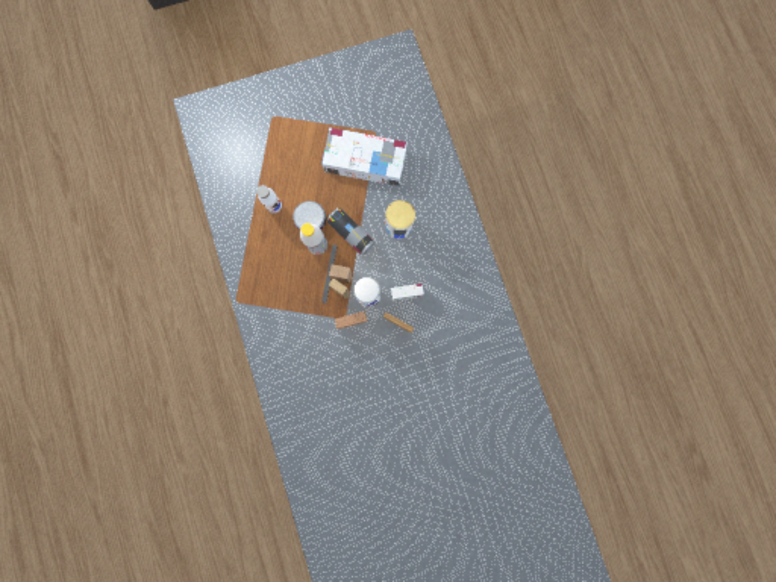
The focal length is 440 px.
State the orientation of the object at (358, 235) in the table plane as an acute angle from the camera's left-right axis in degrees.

44 deg

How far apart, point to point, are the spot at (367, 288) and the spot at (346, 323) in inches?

4.6 inches

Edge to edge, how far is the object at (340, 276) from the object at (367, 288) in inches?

1.0 inches

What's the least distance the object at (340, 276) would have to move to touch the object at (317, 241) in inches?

2.2 inches

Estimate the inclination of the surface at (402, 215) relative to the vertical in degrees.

89 deg

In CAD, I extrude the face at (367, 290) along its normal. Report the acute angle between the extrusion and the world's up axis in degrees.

0 deg

